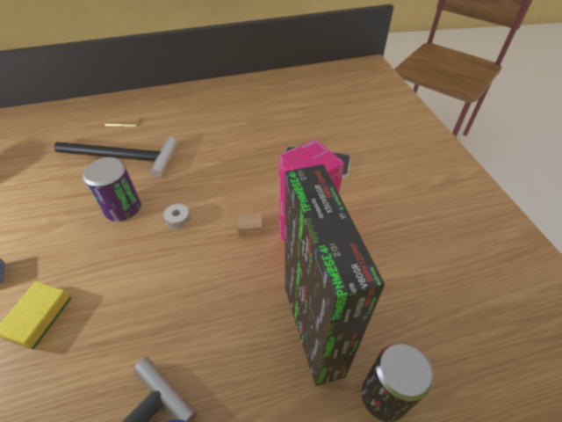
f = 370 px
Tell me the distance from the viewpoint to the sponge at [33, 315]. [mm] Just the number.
576
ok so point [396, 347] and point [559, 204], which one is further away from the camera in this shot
point [559, 204]
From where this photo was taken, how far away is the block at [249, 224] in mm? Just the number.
691
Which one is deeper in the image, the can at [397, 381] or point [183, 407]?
point [183, 407]
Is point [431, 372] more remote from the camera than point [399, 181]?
no
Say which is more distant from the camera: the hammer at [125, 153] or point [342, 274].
hammer at [125, 153]
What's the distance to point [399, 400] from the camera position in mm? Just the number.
418
